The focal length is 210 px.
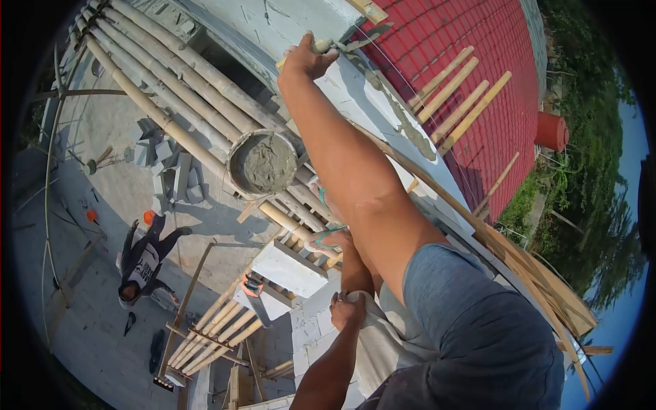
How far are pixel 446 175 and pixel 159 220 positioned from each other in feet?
8.408

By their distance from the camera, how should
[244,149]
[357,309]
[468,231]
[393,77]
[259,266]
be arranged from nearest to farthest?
[357,309]
[244,149]
[468,231]
[259,266]
[393,77]

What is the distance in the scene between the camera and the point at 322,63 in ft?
1.067

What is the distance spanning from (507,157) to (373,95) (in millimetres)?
3604

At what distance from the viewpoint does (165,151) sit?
1.511m

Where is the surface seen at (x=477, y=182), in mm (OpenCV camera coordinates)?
(2192, -383, 2643)

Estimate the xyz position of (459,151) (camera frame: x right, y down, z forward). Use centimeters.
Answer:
(147.1, -66.8, 208.8)

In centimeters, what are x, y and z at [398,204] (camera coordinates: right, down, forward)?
(7.7, -0.4, 23.9)

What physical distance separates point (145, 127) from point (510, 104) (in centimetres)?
446.0

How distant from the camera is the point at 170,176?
1.877 meters

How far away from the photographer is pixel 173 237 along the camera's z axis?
2052 mm

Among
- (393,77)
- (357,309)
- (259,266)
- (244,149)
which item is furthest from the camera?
(393,77)

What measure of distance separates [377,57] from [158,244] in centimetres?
270.0

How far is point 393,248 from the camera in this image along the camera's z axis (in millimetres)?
204

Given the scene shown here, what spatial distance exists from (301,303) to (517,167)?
15.252 feet

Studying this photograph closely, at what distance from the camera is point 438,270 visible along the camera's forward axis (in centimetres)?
16.5

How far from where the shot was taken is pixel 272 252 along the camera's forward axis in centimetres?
96.9

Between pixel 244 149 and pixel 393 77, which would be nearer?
pixel 244 149

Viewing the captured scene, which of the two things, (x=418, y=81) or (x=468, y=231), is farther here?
(x=418, y=81)

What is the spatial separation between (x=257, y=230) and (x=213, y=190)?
0.772 m

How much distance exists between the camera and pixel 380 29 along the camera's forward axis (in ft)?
1.033

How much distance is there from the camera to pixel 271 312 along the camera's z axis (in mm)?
1135
